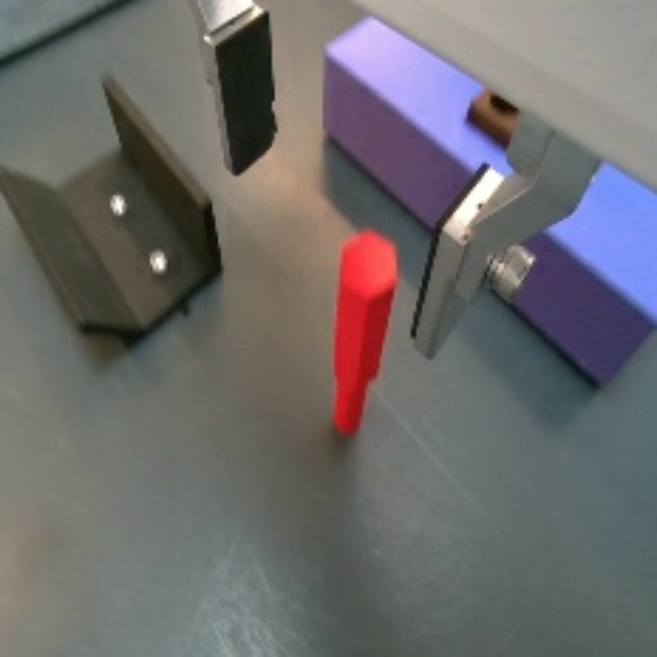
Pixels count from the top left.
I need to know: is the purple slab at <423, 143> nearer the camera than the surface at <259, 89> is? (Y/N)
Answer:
N.
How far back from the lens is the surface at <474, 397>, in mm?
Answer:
254 millimeters.
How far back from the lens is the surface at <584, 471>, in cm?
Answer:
23.9 centimeters.
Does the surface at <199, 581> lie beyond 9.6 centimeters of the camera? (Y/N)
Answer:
Y.
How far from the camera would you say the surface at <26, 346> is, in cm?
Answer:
25.4 centimeters.
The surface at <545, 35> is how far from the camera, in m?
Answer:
0.064 meters.
